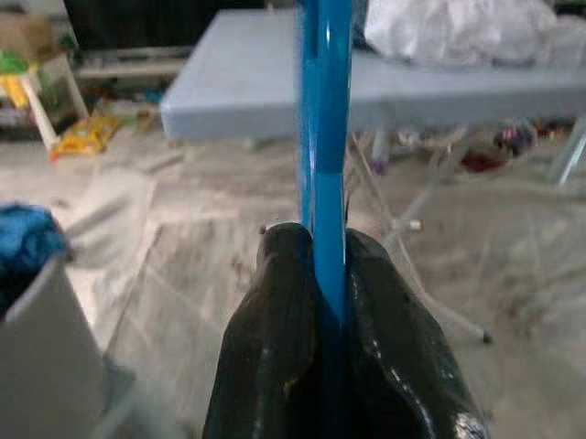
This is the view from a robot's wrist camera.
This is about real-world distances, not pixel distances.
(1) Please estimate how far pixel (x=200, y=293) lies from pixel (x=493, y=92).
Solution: They're about 97.6 cm apart.
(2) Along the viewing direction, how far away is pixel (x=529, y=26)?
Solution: Roughly 48.3 cm.
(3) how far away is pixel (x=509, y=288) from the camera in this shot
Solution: Roughly 116.1 cm.
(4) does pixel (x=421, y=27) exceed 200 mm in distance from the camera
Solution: yes
